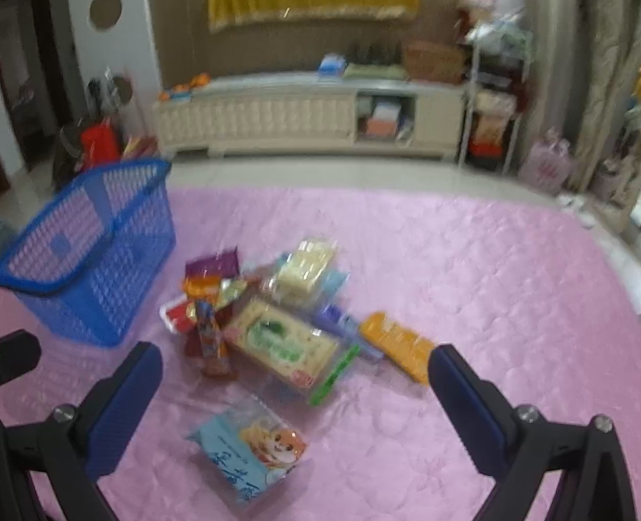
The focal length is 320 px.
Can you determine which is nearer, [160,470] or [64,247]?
[160,470]

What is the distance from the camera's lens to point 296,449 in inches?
8.44

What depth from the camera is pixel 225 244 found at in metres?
0.458

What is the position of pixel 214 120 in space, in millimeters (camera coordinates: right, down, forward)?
(-541, -730, 1484)

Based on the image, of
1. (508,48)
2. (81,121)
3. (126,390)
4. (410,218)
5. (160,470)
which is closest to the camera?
(126,390)

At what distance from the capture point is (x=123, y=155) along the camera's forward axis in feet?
5.530

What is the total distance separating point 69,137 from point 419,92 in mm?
1974

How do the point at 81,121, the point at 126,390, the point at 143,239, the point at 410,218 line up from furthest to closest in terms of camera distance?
the point at 81,121 → the point at 410,218 → the point at 143,239 → the point at 126,390

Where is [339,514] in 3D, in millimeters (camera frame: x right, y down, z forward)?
(21, 212, 204)

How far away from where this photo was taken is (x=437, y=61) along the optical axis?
1263 millimetres

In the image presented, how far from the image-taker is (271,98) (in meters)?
1.399

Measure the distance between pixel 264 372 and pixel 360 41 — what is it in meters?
1.764

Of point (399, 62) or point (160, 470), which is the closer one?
point (160, 470)

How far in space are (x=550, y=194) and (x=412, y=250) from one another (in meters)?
1.486

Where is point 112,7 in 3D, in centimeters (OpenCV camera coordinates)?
(-125.4, -158.2, 117.4)

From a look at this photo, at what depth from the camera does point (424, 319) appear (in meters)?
0.355

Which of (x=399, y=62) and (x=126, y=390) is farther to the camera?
(x=399, y=62)

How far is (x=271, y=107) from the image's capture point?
1.439 meters

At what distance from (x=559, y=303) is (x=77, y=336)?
0.637 metres

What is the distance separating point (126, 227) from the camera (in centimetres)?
29.8

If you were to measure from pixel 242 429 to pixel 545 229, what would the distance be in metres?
0.563

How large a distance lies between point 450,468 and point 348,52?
1.843 metres

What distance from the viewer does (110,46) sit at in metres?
1.356
